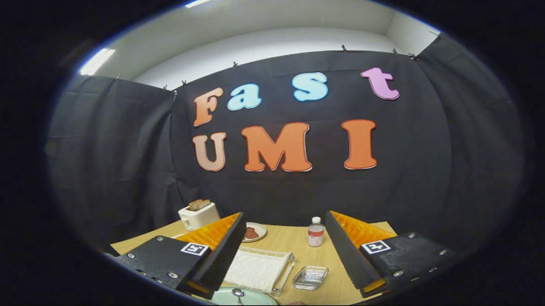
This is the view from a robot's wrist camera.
Depth check: which is nearer the camera, the spot at pixel (273,105) or the spot at pixel (351,168)?
Answer: The spot at pixel (351,168)
Tell me if the spot at pixel (231,75) is nearer to the camera than 60 centimetres.
Answer: No
Report the depth value at the spot at pixel (294,154). (in cm)
Answer: ~76.0 centimetres
Can you tell how far the spot at pixel (237,68) is from the camera? (in cm)
Answer: ~85.4 centimetres
What's the depth to the spot at pixel (189,107)? (in cm)
Answer: ~100.1 centimetres
How far from the camera would you say the spot at pixel (344,210) is? (in cm)
Answer: ~68.6 centimetres
What's the distance between the spot at pixel (273,105) and the spot at pixel (231,75)? (in cm)
Answer: ~37.0 centimetres
